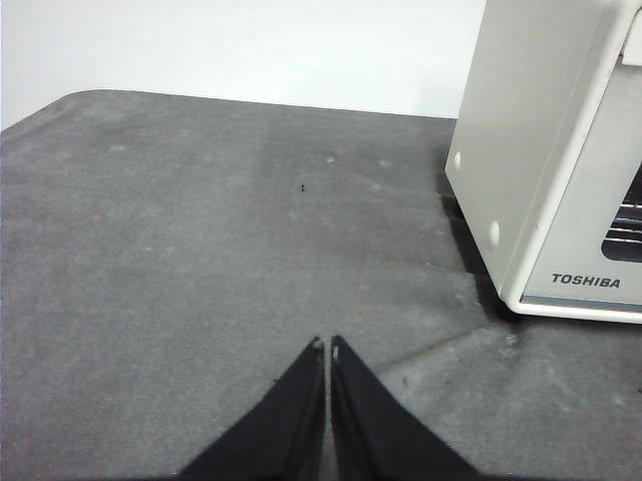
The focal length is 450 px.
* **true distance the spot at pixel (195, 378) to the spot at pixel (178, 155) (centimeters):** 31
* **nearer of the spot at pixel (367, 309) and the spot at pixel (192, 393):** spot at pixel (192, 393)
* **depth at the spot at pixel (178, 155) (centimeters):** 50
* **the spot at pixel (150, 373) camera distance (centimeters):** 25
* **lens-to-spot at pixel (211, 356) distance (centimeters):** 27
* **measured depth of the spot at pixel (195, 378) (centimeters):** 25
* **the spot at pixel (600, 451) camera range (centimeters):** 24
